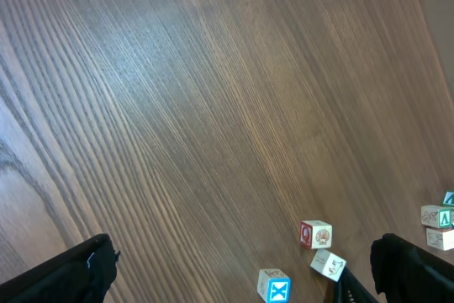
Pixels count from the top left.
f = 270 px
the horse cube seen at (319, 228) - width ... 0.039 meters
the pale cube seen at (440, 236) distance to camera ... 0.438 meters
